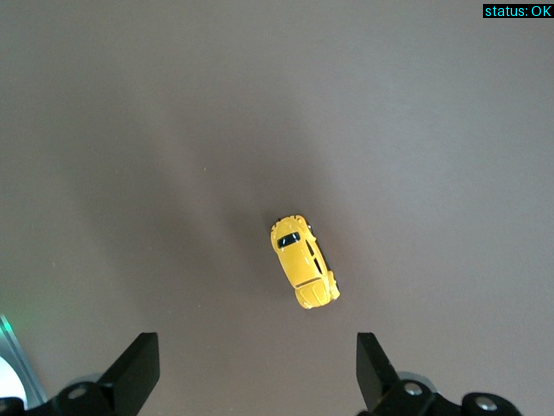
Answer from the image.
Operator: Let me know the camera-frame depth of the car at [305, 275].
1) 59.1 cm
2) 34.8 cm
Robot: 2) 34.8 cm
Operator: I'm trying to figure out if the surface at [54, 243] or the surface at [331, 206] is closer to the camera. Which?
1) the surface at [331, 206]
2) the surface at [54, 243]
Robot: 1) the surface at [331, 206]
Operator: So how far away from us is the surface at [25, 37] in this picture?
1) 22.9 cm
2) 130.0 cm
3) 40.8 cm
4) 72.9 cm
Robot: 3) 40.8 cm
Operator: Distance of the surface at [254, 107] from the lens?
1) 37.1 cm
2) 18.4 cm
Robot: 1) 37.1 cm
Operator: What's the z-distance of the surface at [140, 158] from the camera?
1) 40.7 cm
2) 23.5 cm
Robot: 1) 40.7 cm
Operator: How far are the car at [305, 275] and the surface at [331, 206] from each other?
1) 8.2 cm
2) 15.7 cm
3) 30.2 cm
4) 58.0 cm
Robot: 1) 8.2 cm
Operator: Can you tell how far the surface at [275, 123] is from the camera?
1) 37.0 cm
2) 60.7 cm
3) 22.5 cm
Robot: 1) 37.0 cm
